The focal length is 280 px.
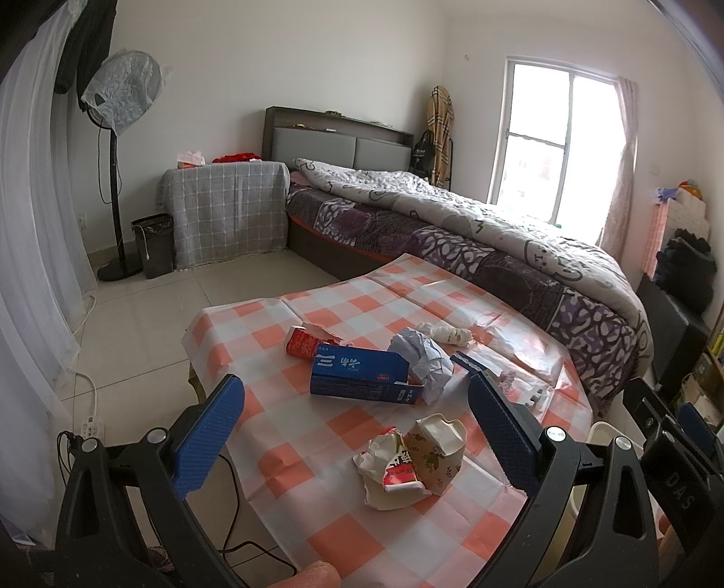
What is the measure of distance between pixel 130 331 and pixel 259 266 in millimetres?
754

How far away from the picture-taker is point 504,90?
6.584 feet

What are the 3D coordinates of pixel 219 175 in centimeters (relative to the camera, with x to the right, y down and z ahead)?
(-69.5, -63.4, 119.2)

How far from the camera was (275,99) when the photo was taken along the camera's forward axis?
157.0 centimetres

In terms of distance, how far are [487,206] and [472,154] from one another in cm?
115.8

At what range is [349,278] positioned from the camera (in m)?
1.274

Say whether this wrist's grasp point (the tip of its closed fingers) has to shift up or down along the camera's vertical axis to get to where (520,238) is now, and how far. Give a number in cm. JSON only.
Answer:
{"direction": "up", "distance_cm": 23.3}

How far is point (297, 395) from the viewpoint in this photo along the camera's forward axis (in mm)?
372

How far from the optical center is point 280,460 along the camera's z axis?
0.904 ft

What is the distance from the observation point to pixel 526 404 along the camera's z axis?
1.201ft

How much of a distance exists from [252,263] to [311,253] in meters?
0.326

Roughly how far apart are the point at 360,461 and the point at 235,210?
1405mm

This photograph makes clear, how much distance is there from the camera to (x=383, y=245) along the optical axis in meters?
1.024

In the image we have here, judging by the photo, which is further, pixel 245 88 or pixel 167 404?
pixel 245 88

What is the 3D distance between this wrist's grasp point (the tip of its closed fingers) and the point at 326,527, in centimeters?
21.4

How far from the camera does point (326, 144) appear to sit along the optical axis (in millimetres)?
1856

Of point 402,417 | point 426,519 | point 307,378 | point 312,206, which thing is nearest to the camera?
point 426,519

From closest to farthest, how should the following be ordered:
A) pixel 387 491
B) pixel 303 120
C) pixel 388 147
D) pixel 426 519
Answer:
pixel 387 491
pixel 426 519
pixel 303 120
pixel 388 147

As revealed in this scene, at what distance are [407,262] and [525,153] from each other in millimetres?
2479

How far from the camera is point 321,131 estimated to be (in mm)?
1794

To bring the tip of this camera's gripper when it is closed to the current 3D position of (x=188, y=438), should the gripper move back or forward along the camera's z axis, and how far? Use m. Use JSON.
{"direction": "back", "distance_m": 0.064}

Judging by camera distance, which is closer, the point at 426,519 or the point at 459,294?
the point at 426,519

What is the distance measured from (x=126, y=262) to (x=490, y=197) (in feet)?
10.527

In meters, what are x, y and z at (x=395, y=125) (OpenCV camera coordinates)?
(0.381, -1.713, 2.334)

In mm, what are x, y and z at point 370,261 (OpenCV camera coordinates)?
(56, -155, 1111)

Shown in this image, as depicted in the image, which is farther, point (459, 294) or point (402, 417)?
point (459, 294)

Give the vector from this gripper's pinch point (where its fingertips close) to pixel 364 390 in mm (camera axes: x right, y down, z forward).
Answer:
(10, 85, 228)
